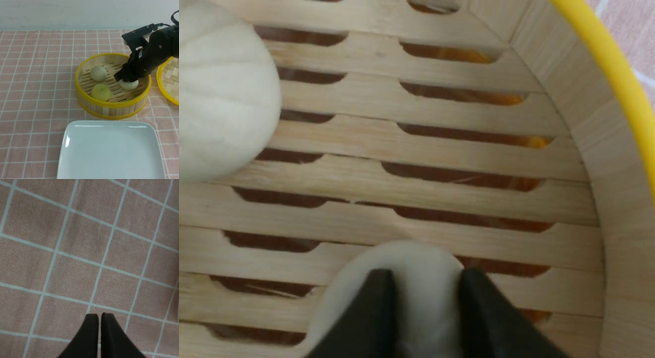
The range from the camera to pixel (485, 140) is 5.9 inches.
The image puts pixel (455, 244) at a depth of 5.6 inches.
The straight-line distance between pixel (455, 244) and pixel (485, 140) is 1.4 inches.
Of pixel (488, 344) and pixel (288, 187), the lower depth value goes to pixel (488, 344).
The z-distance from the camera to pixel (437, 308) is 4.7 inches.
